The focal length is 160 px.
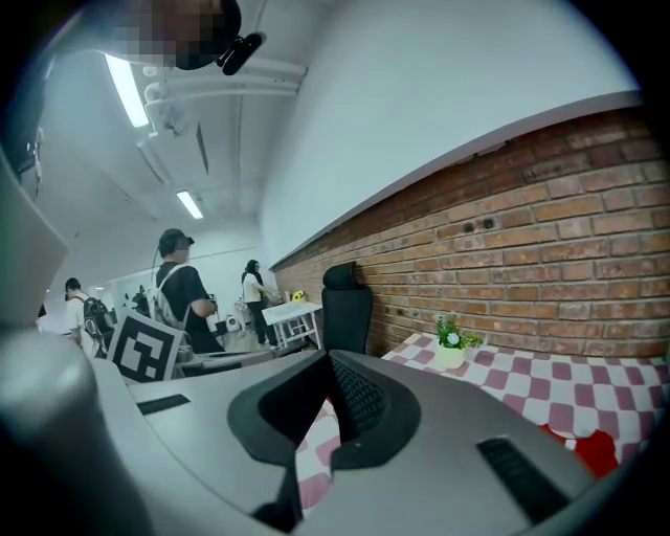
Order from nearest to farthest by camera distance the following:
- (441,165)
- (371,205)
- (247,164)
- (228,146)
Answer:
(441,165) < (371,205) < (228,146) < (247,164)

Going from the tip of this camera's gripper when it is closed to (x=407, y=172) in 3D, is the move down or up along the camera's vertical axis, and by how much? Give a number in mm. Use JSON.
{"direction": "up", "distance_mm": 408}

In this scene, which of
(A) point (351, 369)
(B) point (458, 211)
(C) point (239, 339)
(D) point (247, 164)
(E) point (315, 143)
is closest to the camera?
(A) point (351, 369)

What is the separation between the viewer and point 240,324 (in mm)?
3682

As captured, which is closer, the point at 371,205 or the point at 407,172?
the point at 407,172

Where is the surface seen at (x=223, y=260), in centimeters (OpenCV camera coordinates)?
(-276.9, -37.4, 366.3)

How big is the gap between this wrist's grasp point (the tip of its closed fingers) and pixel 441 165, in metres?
0.639

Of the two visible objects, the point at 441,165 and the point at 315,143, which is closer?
the point at 441,165

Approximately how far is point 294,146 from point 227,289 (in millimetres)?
3753

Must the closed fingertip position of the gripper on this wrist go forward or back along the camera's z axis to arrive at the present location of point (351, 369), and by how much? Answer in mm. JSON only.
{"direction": "back", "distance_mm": 24}

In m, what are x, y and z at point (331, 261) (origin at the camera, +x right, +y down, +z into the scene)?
(0.009, -0.113, 1.344)

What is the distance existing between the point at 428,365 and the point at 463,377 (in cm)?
12.7

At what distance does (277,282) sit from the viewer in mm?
3951

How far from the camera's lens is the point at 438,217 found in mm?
531

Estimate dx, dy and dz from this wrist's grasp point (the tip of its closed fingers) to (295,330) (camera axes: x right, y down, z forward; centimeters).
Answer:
(-36.1, 54.4, 151.9)

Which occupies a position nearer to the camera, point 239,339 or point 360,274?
point 360,274

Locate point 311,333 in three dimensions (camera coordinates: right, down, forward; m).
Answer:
(-0.201, 0.634, 1.640)

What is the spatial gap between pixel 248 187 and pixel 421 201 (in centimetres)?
339.9

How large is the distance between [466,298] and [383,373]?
2.113 ft

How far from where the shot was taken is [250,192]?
3.005 m

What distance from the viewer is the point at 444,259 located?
21.55 inches

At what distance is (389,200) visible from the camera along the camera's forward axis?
0.707m

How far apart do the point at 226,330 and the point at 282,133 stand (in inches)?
169.32

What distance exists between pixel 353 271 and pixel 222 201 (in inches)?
145.99

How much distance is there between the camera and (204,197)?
261.1 cm

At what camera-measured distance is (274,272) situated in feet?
13.389

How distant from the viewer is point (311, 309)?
1659 mm
